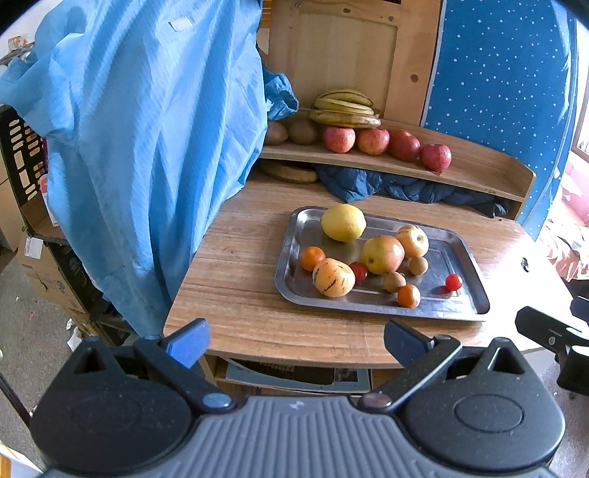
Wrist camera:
The z-distance from the camera to pixel x=393, y=335 is 12.2 centimetres.
As far as I can tell, pixel x=115, y=282 is 44.1 centimetres from the camera.
When pixel x=304, y=379 and pixel x=357, y=142 are compared by camera distance, the farther is pixel x=357, y=142.
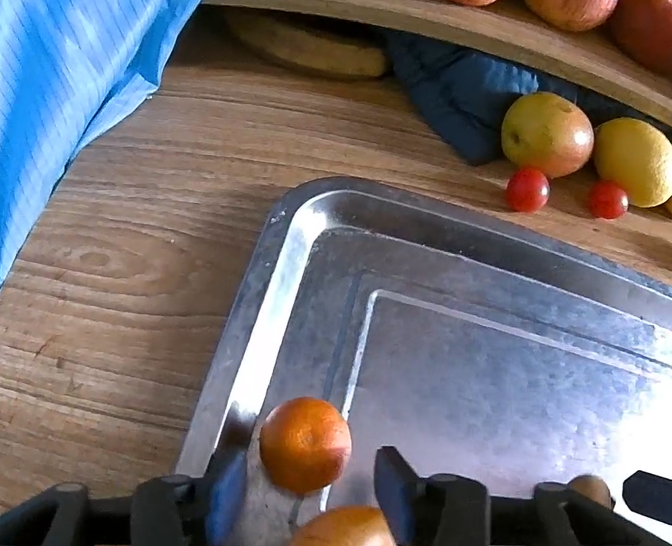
The z-distance from the camera to pixel x=324, y=502 is 15.4 centimetres.
As far as I can tell, pixel x=589, y=385 is 19.8 centimetres from the camera.
When pixel x=69, y=233 and pixel x=332, y=455 are compared by camera distance, the farther is pixel x=69, y=233.
